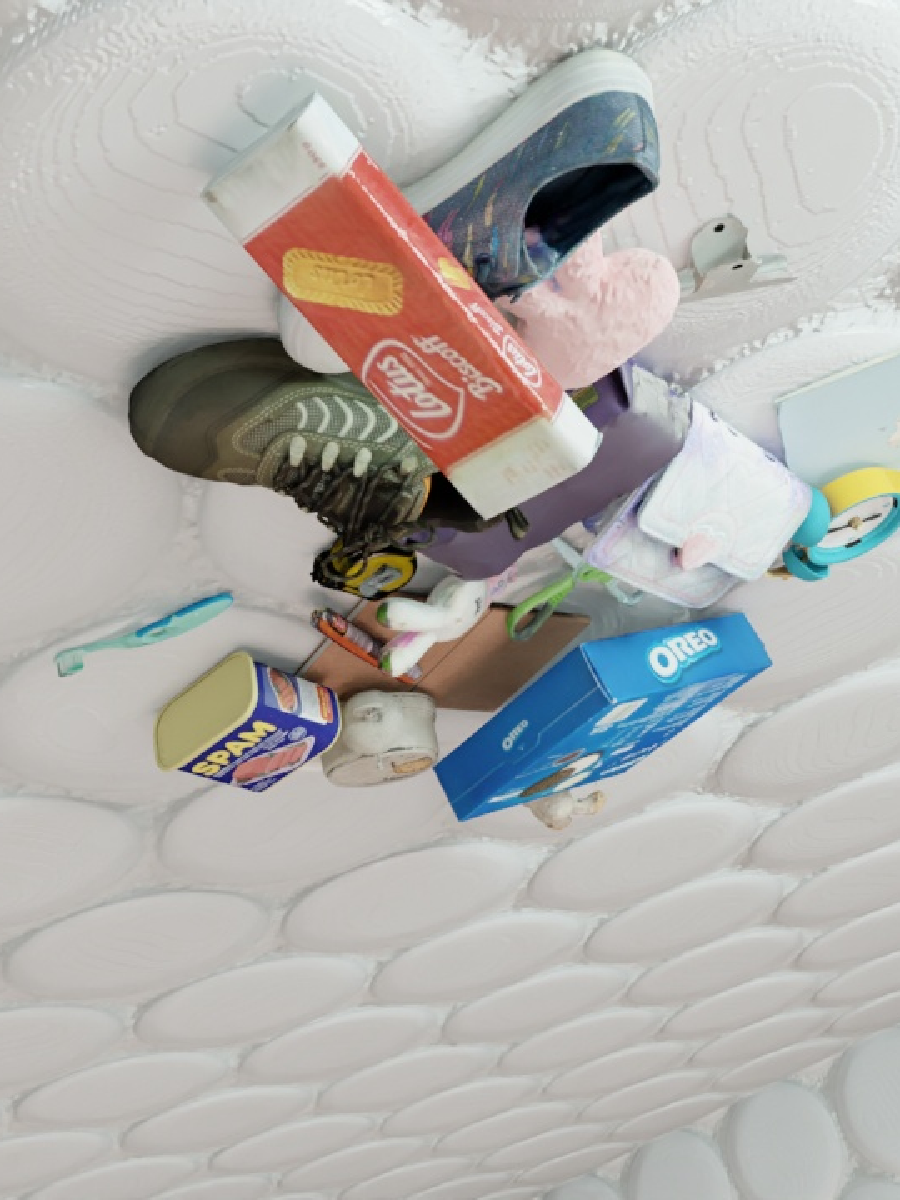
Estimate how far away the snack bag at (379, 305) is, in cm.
75.5
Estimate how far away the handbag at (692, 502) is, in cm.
106.4
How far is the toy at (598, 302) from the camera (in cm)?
86.2
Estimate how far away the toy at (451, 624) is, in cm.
110.1
